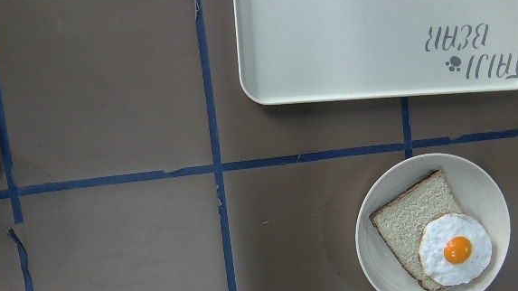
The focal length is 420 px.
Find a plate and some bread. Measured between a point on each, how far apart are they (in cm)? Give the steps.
Plate: pixel (477, 192), depth ≈ 53.0 cm
Bread: pixel (400, 220), depth ≈ 51.7 cm
Difference in the image plane ≈ 10.7 cm
Depth difference = 53.0 − 51.7 = 1.3 cm
Distance = √(difference in the image plane² + depth difference²) = √(10.7² + 1.3²) = 10.8 cm
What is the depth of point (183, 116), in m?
0.51
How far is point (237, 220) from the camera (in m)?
0.52
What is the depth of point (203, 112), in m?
0.51
